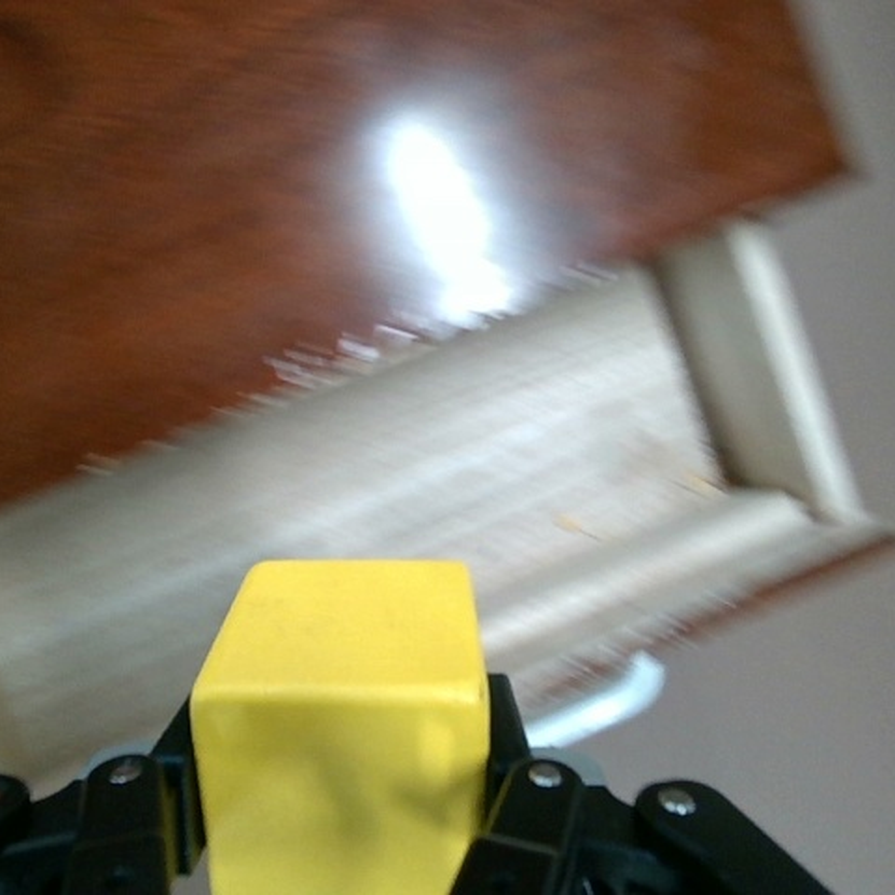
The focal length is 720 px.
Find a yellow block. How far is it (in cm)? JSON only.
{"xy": [342, 703], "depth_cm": 11.7}
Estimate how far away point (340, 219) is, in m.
0.200
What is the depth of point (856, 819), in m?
0.426
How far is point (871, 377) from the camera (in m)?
0.422
